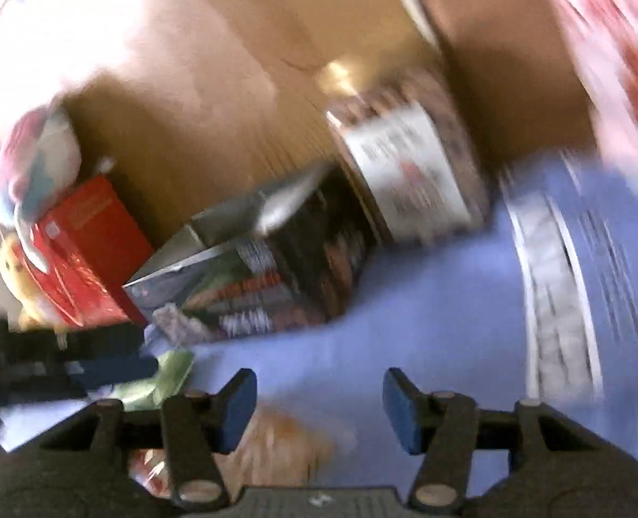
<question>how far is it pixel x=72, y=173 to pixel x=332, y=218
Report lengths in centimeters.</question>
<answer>37.5 cm.</answer>
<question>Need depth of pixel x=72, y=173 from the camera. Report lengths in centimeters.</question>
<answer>45.4 cm.</answer>
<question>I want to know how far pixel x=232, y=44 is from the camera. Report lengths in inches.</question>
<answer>14.3 in.</answer>
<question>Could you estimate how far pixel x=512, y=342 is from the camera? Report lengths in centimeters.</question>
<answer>17.4 cm.</answer>
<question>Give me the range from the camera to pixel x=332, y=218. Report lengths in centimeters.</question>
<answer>32.1 cm.</answer>
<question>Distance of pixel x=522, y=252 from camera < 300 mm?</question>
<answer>Yes.</answer>
